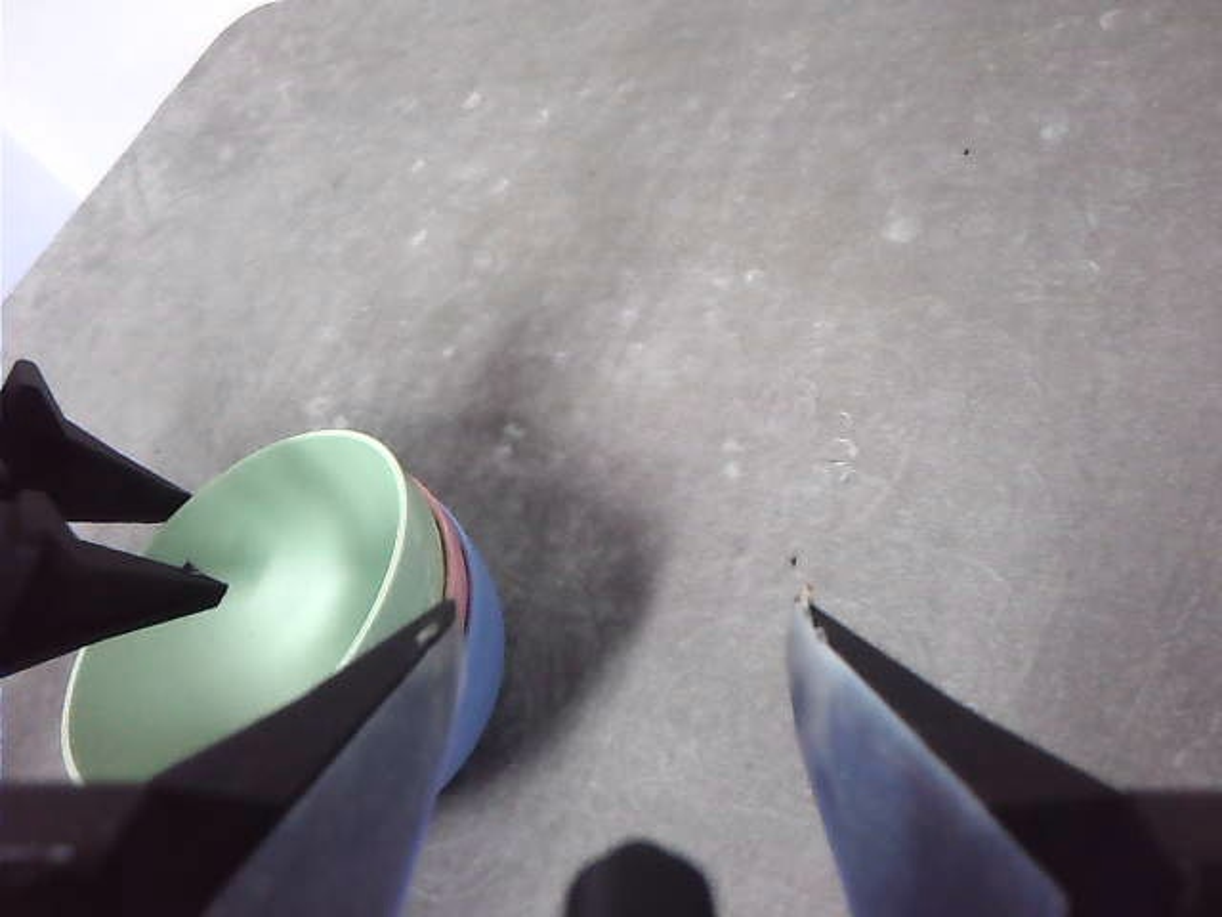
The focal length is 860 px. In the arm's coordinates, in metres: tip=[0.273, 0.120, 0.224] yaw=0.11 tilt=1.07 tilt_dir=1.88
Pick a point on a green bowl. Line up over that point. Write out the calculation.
Green bowl: at (316, 530)
Spot straight below the gripper: (828, 900)
Gap right in the picture ≈ -0.187 m
Gap up in the picture ≈ 0.139 m
Picture right, in the arm's axes = (cos(yaw), sin(yaw)) = (cos(0.11), sin(0.11)) = (0.994, 0.110)
Picture up, in the arm's axes = (-sin(yaw), cos(yaw)) = (-0.110, 0.994)
Move = gap right · picture right + gap up · picture up = -0.187 · (0.994, 0.110) + 0.139 · (-0.110, 0.994) = (-0.201, 0.118) m
Goal = tip + move = (0.273, 0.120) + (-0.201, 0.118) = (0.072, 0.238) m
Distance to move = √((-0.201)² + 0.118²) = 0.233 m
Lined up before moving (within 0.02 m)? 0.233 ≥ 0.02, so no
